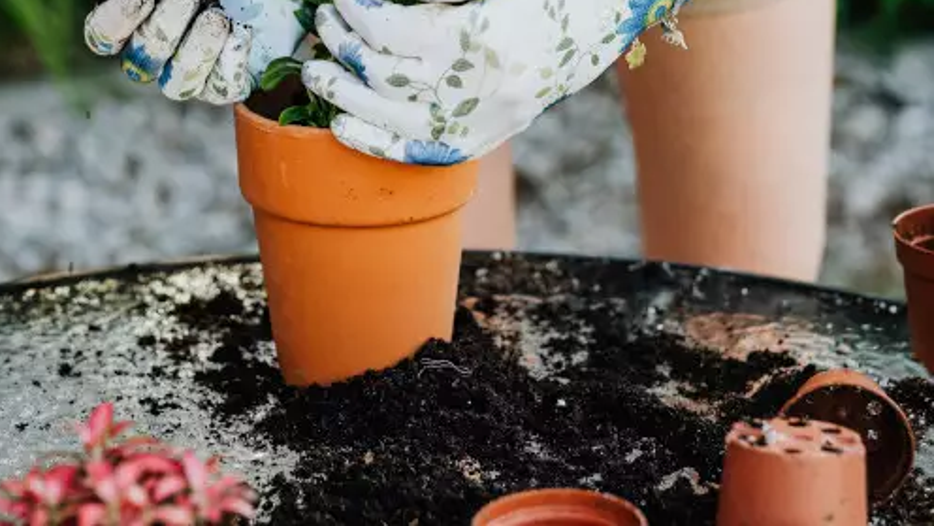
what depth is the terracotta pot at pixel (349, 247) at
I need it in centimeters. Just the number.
128
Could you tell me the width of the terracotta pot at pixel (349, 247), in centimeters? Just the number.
11
